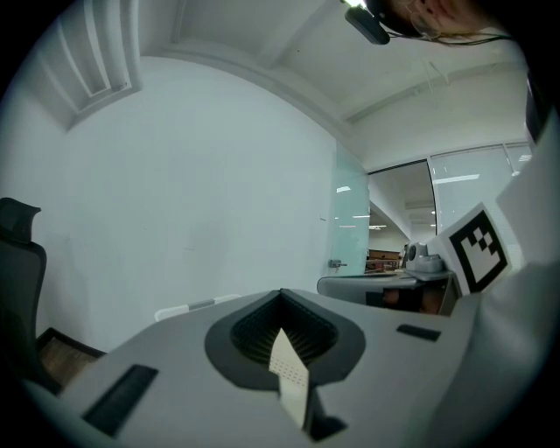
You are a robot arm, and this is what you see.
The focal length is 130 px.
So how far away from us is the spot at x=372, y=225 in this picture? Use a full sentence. The distance between the lens and the spot at x=372, y=225 is 423 cm.
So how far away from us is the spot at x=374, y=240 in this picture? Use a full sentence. The distance between the lens and the spot at x=374, y=240 is 462 cm.
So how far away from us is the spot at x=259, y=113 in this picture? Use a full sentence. The distance between the lens and the spot at x=259, y=113 is 92 cm.
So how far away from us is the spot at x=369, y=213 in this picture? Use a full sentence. The distance between the lens and the spot at x=369, y=213 is 172 cm.
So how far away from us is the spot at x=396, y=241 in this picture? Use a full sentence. The distance between the lens and the spot at x=396, y=241 is 385 cm.
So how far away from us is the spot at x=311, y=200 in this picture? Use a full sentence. The distance between the lens and the spot at x=311, y=200 is 119 cm.
